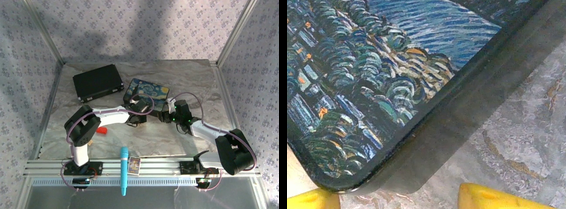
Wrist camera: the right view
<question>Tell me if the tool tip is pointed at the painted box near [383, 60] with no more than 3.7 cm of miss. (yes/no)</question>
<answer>No.</answer>
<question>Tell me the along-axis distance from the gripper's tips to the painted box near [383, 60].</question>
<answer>1.2 cm.</answer>
